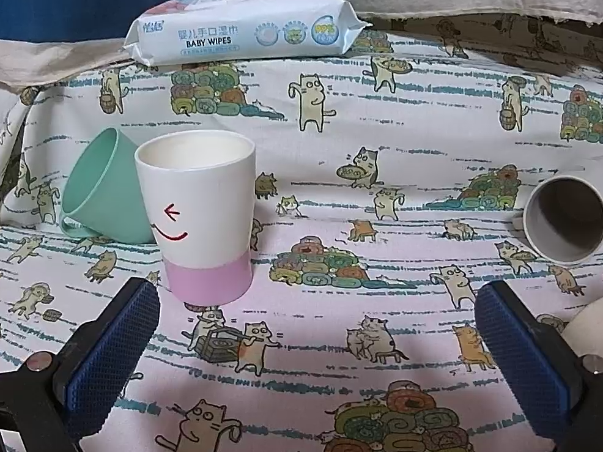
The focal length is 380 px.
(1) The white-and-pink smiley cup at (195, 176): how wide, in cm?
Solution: Approximately 6.6 cm.
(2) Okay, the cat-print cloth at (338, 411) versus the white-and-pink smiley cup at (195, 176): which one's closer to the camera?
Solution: The cat-print cloth.
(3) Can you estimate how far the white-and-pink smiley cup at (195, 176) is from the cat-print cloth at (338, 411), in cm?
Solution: Approximately 14.8 cm.
